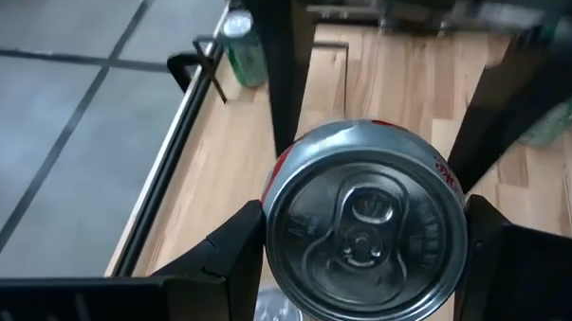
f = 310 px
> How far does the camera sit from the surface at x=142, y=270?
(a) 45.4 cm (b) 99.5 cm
(a) 45.4 cm
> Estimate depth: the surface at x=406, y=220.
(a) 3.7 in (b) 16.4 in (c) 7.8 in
(a) 3.7 in
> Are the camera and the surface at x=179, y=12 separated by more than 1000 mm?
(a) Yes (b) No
(a) Yes
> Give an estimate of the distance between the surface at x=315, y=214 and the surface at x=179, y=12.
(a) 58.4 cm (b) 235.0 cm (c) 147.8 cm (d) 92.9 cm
(b) 235.0 cm
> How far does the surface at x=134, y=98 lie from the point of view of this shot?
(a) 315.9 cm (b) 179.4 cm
(b) 179.4 cm
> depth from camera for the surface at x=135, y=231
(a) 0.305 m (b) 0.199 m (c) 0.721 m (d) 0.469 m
(d) 0.469 m
